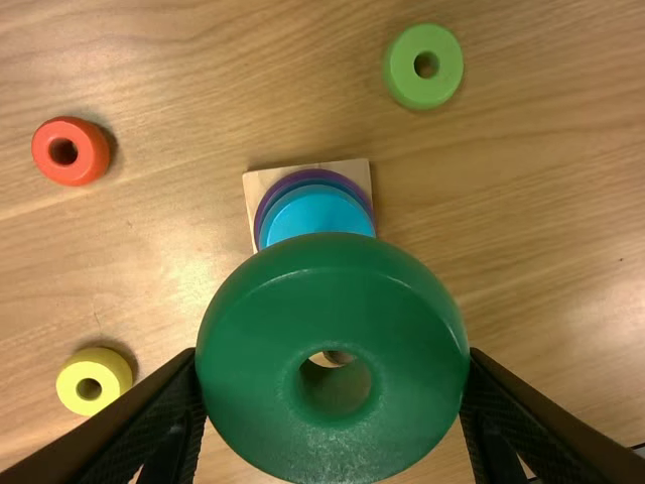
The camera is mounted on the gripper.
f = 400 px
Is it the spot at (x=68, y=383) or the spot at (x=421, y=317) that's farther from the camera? That's the spot at (x=68, y=383).
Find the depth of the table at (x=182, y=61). The camera is 25.6 centimeters from the table at (x=182, y=61).
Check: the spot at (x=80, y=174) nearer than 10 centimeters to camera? no
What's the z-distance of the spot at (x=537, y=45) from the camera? Maybe 27.5 centimeters.
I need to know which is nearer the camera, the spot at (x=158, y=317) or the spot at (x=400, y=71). Pretty sure it's the spot at (x=400, y=71).
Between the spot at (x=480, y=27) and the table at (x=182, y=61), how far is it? Just about 20.2 centimeters.
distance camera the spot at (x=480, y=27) Looks like 26.9 centimeters.
